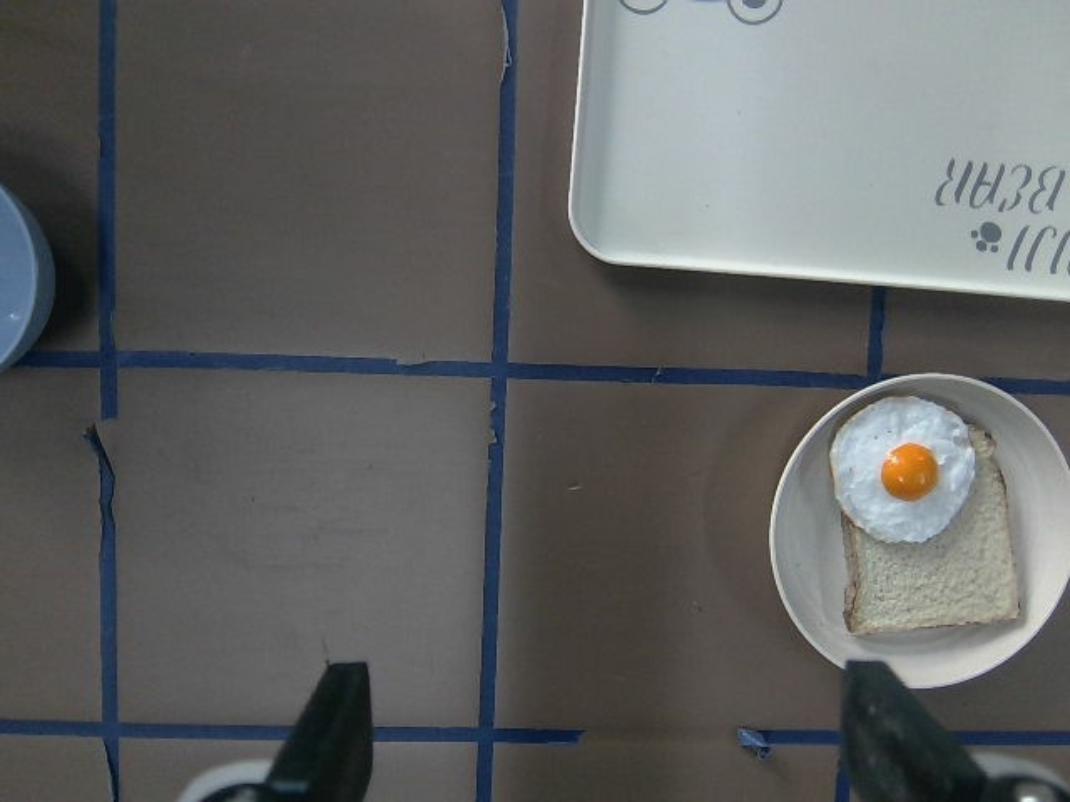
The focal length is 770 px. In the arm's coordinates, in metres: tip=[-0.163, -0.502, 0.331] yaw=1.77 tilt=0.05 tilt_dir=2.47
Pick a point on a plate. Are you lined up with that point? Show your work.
Plate: pixel (942, 655)
Spot straight below the gripper: (538, 456)
Offset right in the image ≈ 0.260 m
Offset up in the image ≈ -0.133 m
Image right, in the arm's axes = (cos(yaw), sin(yaw)) = (cos(1.77), sin(1.77)) = (-0.198, 0.980)
Image up, in the arm's axes = (-sin(yaw), cos(yaw)) = (-0.980, -0.198)
Move = offset right · image right + offset up · image up = 0.260 · (-0.198, 0.980) + (-0.133) · (-0.980, -0.198) = (0.079, 0.281) m
Goal = tip + move = (-0.163, -0.502) + (0.079, 0.281) = (-0.084, -0.221) m
Length of the move = √(0.079² + 0.281²) = 0.292 m
Lined up (within 0.02 m)? 0.292 ≥ 0.02, so no
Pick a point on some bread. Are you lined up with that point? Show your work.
Bread: pixel (948, 580)
Spot straight below the gripper: (538, 456)
Offset right in the image ≈ 0.261 m
Offset up in the image ≈ -0.082 m
Image right, in the arm's axes = (cos(yaw), sin(yaw)) = (cos(1.77), sin(1.77)) = (-0.198, 0.980)
Image up, in the arm's axes = (-sin(yaw), cos(yaw)) = (-0.980, -0.198)
Move = offset right · image right + offset up · image up = 0.261 · (-0.198, 0.980) + (-0.082) · (-0.980, -0.198) = (0.029, 0.272) m
Goal = tip + move = (-0.163, -0.502) + (0.029, 0.272) = (-0.134, -0.230) m
Length of the move = √(0.029² + 0.272²) = 0.274 m
Lined up (within 0.02 m)? 0.274 ≥ 0.02, so no
